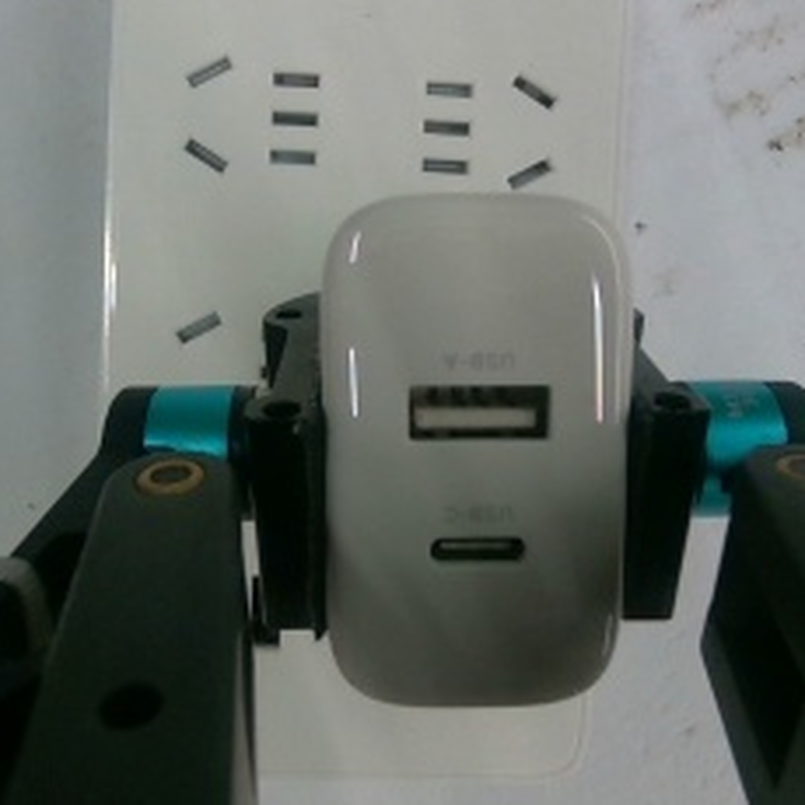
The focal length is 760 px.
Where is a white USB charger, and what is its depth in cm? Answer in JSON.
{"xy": [470, 449], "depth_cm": 8.8}
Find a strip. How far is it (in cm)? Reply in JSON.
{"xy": [169, 201], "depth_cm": 12.5}
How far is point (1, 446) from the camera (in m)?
0.156
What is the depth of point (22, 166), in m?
0.153
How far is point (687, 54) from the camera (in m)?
0.156
